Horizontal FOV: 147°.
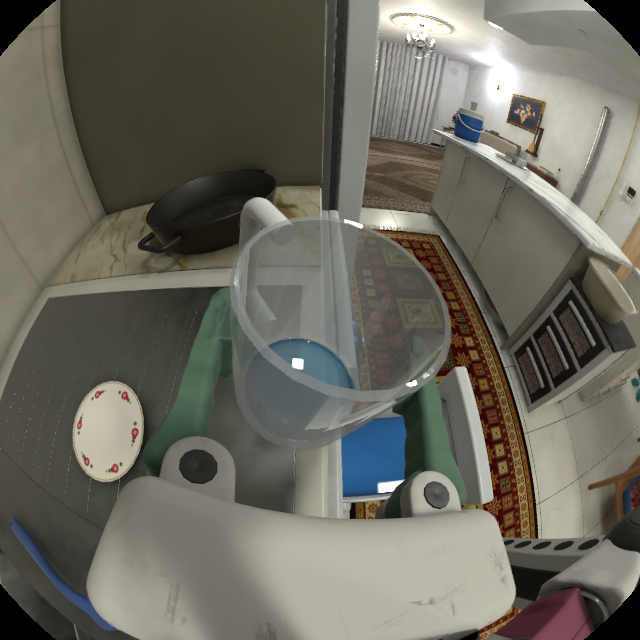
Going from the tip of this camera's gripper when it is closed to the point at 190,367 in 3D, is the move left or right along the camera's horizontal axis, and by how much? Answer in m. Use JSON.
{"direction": "left", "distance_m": 0.045}

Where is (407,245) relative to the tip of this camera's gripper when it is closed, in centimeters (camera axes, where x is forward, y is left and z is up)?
(178.7, -72.3, 62.5)

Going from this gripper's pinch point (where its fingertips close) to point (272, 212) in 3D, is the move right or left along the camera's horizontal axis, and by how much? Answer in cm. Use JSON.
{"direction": "left", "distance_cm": 2.3}

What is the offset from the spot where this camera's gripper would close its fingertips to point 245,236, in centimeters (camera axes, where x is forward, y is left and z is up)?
(-0.1, 4.4, 5.7)

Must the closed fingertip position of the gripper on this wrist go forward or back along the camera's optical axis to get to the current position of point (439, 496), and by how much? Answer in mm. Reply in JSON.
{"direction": "back", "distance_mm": 83}

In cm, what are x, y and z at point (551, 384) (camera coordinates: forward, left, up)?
(88.2, -121.7, -33.9)

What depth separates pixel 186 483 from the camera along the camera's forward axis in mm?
41

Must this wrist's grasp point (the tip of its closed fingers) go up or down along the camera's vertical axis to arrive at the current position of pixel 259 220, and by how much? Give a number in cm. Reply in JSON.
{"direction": "up", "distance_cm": 5.6}

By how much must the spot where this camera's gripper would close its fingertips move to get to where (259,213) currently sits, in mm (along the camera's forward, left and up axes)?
(-25, 30, 60)

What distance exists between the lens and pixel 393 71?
3707mm

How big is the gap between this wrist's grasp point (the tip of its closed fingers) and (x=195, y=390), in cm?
7.9

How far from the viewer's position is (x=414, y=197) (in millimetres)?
2595

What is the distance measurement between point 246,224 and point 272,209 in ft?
0.084

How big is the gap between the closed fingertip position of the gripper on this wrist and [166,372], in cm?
20.3

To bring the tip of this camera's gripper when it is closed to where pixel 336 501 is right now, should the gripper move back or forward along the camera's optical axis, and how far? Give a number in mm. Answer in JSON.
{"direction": "forward", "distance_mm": 70}

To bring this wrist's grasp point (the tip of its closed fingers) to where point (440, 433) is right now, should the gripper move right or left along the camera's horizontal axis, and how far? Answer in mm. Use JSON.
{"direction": "right", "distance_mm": 44}

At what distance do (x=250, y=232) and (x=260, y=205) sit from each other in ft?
0.080

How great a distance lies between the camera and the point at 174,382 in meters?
0.228

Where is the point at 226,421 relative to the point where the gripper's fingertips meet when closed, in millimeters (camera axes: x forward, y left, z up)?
(73, 88, -86)
